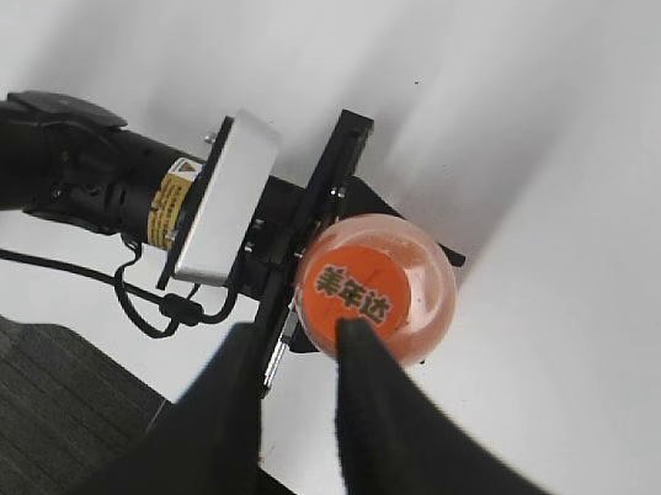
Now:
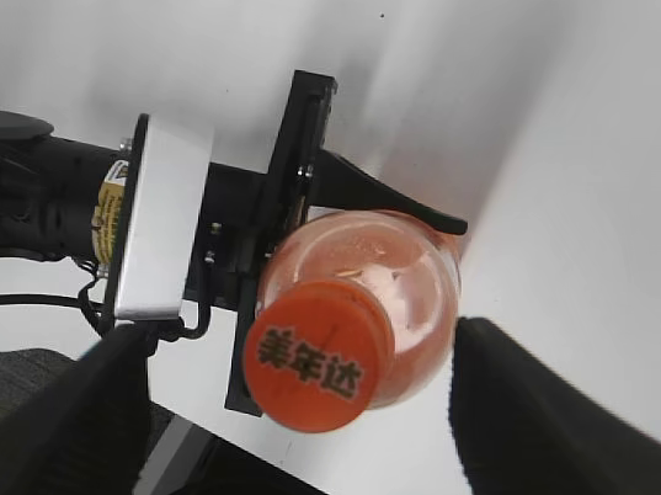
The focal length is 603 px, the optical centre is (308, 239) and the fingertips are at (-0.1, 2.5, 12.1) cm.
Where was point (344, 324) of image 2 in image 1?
[383, 270]
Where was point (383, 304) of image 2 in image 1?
[407, 275]
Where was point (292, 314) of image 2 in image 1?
[346, 257]
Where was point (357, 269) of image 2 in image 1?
[388, 249]
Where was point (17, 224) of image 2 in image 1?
[84, 196]
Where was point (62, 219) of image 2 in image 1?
[125, 198]
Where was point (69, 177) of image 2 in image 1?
[139, 164]
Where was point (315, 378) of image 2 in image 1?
[356, 305]
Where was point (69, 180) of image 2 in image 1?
[138, 166]
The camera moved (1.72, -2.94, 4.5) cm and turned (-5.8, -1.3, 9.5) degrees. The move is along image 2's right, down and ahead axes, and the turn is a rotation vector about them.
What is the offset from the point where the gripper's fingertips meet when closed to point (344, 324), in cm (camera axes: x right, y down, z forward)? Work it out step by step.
In image 1: (383, 270)
Lens distortion: small
Corrected for the turn = (383, 270) rotated by (5.8, 1.3, -9.5) degrees = (396, 195)
Parallax in y = 195 − 324 = -129 px
Pixels from centre = 195 − 239 = -44 px
Depth = (focal length × move down − pixels from centre × move ahead) / parallax = (603 × (-2.94) − (-44) × 4.5) / (-129) = (-1772.82 − (-198)) / (-129) = -1574.82 / (-129) = 12.2 cm
Right of the camera = (x − centre x) × depth / focal length = (344 − 308) × 12.2 / 603 = 0.7 cm
Down from the camera = (y − centre y) × depth / focal length = (324 − 239) × 12.2 / 603 = 1.7 cm
From the fingertips = (right, down, depth) − fingertips = (0.7, 1.7, 12.2) − (-0.1, 2.5, 12.1) = (0.8, -0.8, 0.1) cm
Between the fingers? yes
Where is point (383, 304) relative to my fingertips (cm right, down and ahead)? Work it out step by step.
In image 1: (407, 275)
Lens distortion: small
Corrected for the turn = (407, 275) rotated by (5.8, 1.3, -9.5) degrees = (421, 196)
Parallax in y = 196 − 304 = -108 px
Pixels from centre = 196 − 239 = -43 px
Depth = (focal length × move down − pixels from centre × move ahead) / parallax = (603 × (-2.94) − (-43) × 4.5) / (-108) = (-1772.82 − (-193.5)) / (-108) = -1579.32 / (-108) = 14.6 cm
Right of the camera = (x − centre x) × depth / focal length = (383 − 308) × 14.6 / 603 = 1.8 cm
Down from the camera = (y − centre y) × depth / focal length = (304 − 239) × 14.6 / 603 = 1.6 cm
From the fingertips = (right, down, depth) − fingertips = (1.8, 1.6, 14.6) − (-0.1, 2.5, 12.1) = (1.9, -0.9, 2.5) cm
Between the fingers? no
